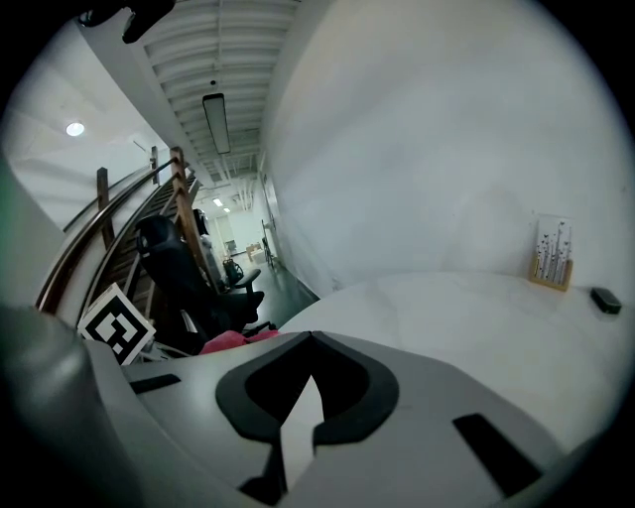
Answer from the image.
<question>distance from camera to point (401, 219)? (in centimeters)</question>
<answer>~48.2 cm</answer>
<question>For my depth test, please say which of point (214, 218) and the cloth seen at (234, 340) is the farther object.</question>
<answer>point (214, 218)</answer>
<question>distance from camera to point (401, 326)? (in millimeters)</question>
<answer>~203 mm</answer>
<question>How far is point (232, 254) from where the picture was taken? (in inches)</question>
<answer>~139.4 in</answer>
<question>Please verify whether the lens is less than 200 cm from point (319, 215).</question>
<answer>yes</answer>
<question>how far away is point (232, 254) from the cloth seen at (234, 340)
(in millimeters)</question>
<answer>~3884 mm</answer>
